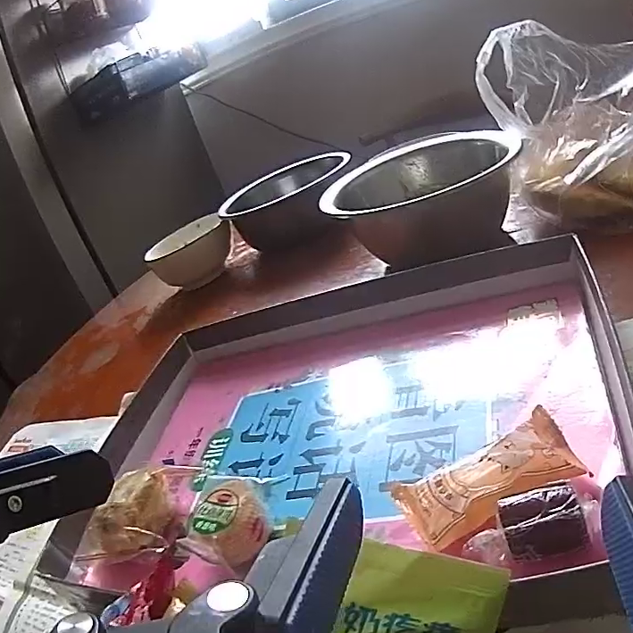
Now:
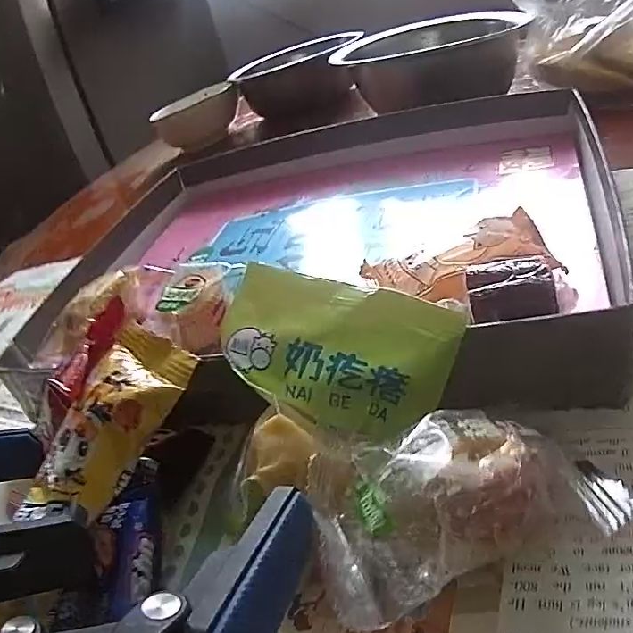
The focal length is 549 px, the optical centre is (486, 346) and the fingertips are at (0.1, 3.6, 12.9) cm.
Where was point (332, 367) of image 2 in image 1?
[388, 624]
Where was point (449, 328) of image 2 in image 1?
[493, 585]
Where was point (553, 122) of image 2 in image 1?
[557, 270]
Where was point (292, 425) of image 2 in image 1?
out of view
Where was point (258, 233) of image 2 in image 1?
[276, 415]
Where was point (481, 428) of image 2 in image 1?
out of view
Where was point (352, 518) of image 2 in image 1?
out of view
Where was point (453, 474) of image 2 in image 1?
out of view
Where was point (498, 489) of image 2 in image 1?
out of view
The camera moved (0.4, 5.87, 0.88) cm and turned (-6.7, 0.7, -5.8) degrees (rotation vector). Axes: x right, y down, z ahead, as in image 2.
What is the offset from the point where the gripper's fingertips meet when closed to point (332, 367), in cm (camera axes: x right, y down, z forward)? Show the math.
Match in image 1: (388, 624)
Lens distortion: too large to triangulate
Estimated depth ≈ 15.2 cm
Right of the camera = (x − centre x) × depth / focal length = (332 − 486) × 15.2 / 549 = -4.3 cm
Down from the camera = (y − centre y) × depth / focal length = (367 − 346) × 15.2 / 549 = 0.6 cm
From the fingertips = (right, down, depth) − fingertips = (-4.3, 0.6, 15.2) − (0.1, 3.6, 12.9) = (-4.4, -3.0, 2.3) cm
Between the fingers? no
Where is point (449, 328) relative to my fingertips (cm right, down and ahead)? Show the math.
Match in image 1: (493, 585)
Lens distortion: too large to triangulate
Estimated depth ≈ 15.3 cm
Right of the camera = (x − centre x) × depth / focal length = (449 − 486) × 15.3 / 549 = -1.0 cm
Down from the camera = (y − centre y) × depth / focal length = (328 − 346) × 15.3 / 549 = -0.5 cm
From the fingertips = (right, down, depth) − fingertips = (-1.0, -0.5, 15.3) − (0.1, 3.6, 12.9) = (-1.1, -4.1, 2.4) cm
Between the fingers? no
